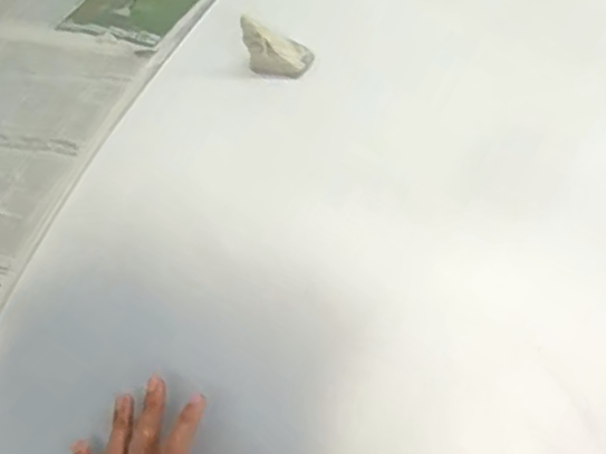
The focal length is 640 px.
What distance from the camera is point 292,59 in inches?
27.28

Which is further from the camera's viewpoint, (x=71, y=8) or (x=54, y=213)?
(x=71, y=8)

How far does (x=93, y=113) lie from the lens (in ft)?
2.44

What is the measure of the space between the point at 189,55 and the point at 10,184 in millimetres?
248

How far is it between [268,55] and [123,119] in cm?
17.8

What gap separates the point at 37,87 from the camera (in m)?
0.81

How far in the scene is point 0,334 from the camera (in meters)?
0.60

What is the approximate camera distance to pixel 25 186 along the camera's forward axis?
698mm

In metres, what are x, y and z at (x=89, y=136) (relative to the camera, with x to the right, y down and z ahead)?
(-0.241, -0.102, 0.723)

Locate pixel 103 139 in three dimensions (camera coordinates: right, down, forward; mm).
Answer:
(-221, -96, 710)

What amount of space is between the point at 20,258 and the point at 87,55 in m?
0.30

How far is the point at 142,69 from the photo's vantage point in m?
0.76

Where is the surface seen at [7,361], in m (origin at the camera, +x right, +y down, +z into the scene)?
(-0.268, 0.122, 0.580)

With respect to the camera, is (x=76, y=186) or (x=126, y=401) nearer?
(x=126, y=401)

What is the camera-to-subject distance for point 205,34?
769 millimetres

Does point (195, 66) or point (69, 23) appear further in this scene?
point (69, 23)

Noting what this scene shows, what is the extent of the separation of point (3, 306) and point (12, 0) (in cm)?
59.2

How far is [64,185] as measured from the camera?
2.231 feet

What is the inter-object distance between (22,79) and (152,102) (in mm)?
224

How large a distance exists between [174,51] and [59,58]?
0.574 feet

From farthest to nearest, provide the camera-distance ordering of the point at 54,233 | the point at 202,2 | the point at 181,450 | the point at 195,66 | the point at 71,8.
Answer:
1. the point at 71,8
2. the point at 202,2
3. the point at 195,66
4. the point at 54,233
5. the point at 181,450

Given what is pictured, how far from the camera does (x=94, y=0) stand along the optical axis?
0.90 metres

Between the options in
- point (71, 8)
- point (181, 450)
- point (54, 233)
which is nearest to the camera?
point (181, 450)
